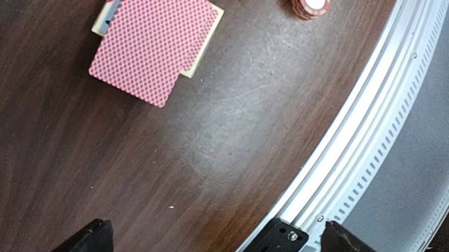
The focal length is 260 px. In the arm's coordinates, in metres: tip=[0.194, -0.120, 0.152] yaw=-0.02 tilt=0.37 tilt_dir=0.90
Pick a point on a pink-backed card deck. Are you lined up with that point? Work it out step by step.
Pink-backed card deck: at (156, 42)
Going straight down, the gripper lands at: (179, 143)
Offset right in the picture ≈ -0.020 m
Offset up in the picture ≈ 0.089 m
Picture right, in the arm's axes = (cos(yaw), sin(yaw)) = (cos(-0.02), sin(-0.02)) = (1.000, -0.020)
Picture up, in the arm's axes = (-sin(yaw), cos(yaw)) = (0.020, 1.000)
Move = offset right · picture right + offset up · picture up = -0.020 · (1.000, -0.020) + 0.089 · (0.020, 1.000) = (-0.018, 0.089) m
Goal = tip + move = (0.194, -0.120) + (-0.018, 0.089) = (0.176, -0.031) m
Distance to move = √((-0.018)² + 0.089²) = 0.091 m
Lined up (within 0.02 m)? 0.091 ≥ 0.02, so no
